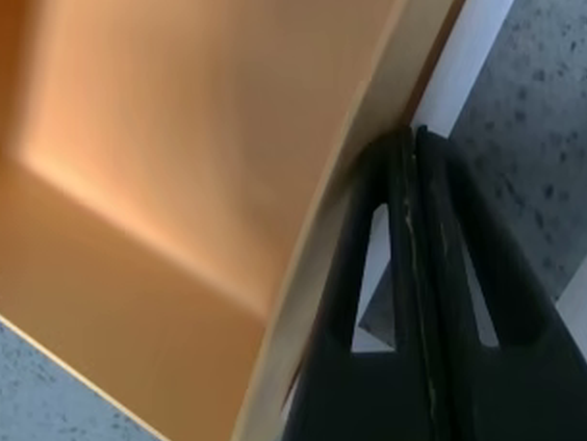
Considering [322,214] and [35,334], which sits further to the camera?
[35,334]

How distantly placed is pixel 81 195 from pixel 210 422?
0.312ft

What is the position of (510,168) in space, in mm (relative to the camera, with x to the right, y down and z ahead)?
(57, -14, 157)

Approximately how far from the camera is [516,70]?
0.15 meters

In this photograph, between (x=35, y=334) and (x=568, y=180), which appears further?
(x=35, y=334)

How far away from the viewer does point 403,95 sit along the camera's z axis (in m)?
0.12

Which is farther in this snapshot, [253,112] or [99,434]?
[99,434]

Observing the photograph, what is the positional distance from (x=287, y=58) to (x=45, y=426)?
227 millimetres

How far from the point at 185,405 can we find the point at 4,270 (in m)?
0.07

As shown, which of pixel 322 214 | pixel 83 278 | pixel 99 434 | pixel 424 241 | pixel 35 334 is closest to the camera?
pixel 424 241

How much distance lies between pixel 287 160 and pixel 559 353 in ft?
0.37

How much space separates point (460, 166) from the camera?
0.362ft

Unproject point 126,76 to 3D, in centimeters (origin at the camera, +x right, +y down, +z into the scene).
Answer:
(-5.1, -4.5, 19.6)

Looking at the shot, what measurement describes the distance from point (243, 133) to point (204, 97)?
0.052 ft

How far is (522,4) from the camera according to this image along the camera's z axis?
0.14 meters

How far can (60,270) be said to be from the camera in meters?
0.20

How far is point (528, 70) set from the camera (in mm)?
146

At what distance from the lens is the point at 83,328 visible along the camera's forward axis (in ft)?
0.60

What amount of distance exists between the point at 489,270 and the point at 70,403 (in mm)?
244

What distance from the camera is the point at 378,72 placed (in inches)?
4.28

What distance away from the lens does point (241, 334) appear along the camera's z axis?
0.19 metres

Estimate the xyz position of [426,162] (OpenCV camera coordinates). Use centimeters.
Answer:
(2.4, -1.0, 11.0)

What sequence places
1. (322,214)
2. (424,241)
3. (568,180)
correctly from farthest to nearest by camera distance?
(568,180), (322,214), (424,241)
